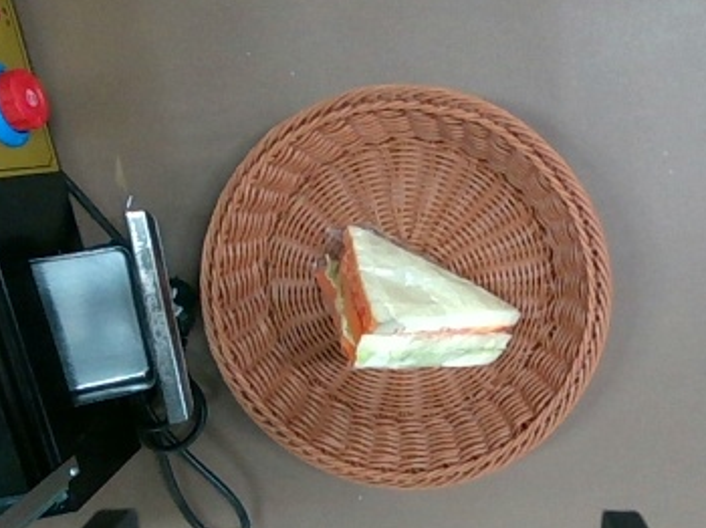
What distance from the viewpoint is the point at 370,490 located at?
2.114 feet

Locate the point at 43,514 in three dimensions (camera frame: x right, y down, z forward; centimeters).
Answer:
(-20.1, 16.5, 53.3)

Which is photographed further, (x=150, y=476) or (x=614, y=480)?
(x=150, y=476)

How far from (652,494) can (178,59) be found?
504 mm

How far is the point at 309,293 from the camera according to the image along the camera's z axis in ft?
1.983

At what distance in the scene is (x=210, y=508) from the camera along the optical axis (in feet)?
2.188

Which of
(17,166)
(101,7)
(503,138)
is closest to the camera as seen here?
(503,138)

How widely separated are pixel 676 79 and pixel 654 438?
0.917ft

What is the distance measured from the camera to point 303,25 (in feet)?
1.917

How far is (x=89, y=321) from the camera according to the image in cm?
59.4

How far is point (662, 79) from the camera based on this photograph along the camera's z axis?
55.3cm

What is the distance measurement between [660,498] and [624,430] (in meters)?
0.067

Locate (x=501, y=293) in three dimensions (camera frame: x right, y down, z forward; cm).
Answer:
(11.2, 2.2, 58.2)

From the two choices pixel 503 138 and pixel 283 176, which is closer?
pixel 503 138

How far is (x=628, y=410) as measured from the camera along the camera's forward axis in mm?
600

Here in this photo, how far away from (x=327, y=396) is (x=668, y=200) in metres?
0.301

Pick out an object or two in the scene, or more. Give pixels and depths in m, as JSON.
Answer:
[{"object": "sandwich", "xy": [414, 307], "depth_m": 0.504}, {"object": "basket", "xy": [279, 184], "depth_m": 0.579}]

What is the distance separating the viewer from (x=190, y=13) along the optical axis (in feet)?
1.953
